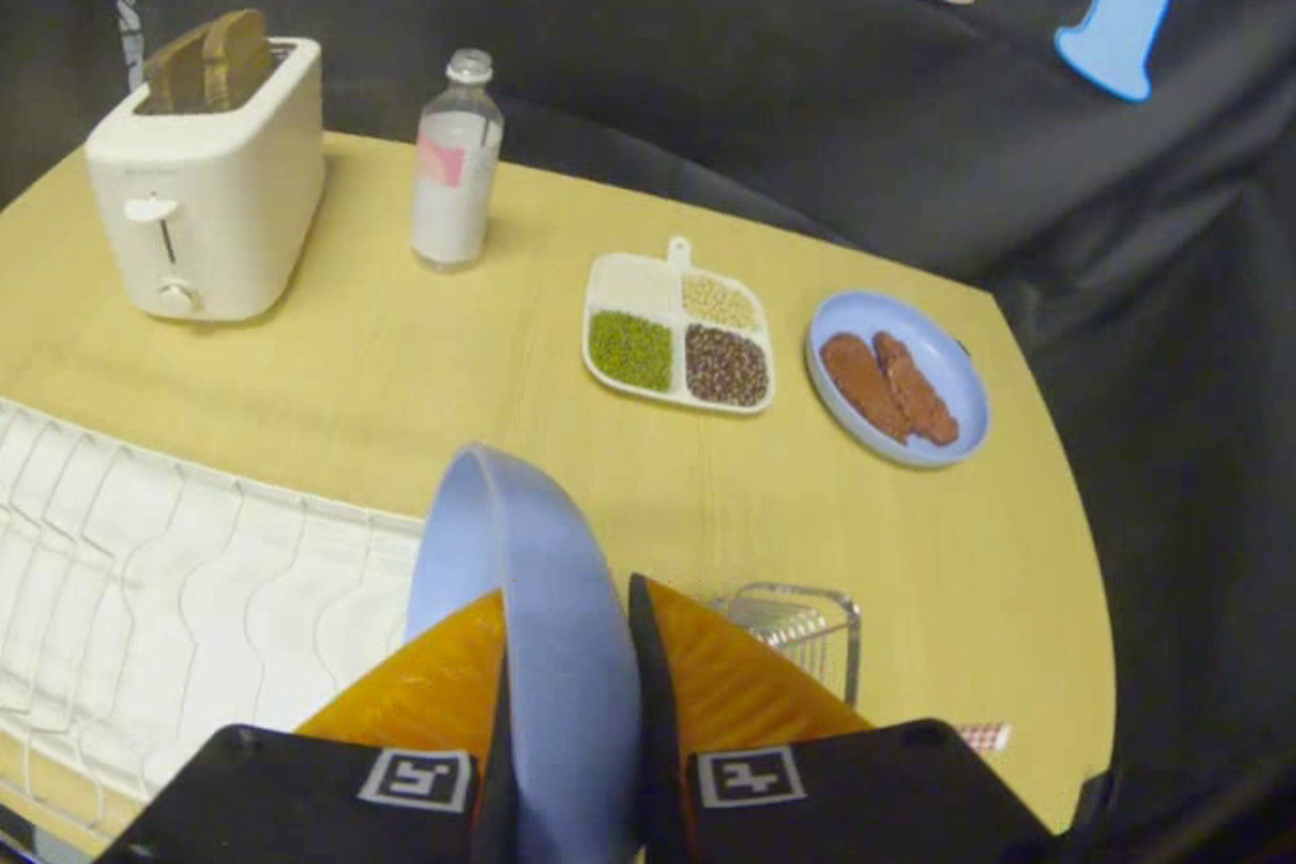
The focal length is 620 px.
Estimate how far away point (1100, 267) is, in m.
0.659
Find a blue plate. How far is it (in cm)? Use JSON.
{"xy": [858, 312], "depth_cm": 54.6}
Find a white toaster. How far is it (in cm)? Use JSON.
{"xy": [203, 176], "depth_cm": 30.2}
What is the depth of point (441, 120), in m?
0.396
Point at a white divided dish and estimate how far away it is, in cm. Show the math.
Location: (630, 284)
Endpoints: (585, 306), (768, 335)
Apparent size = sqrt((768 - 585)^2 + (335 - 306)^2) = 185 px
Real size ≈ 15.4 cm
Distance = focal length * real size / apparent size = 620 * 15.4 / 185 = 51.6 cm
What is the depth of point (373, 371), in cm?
41.0
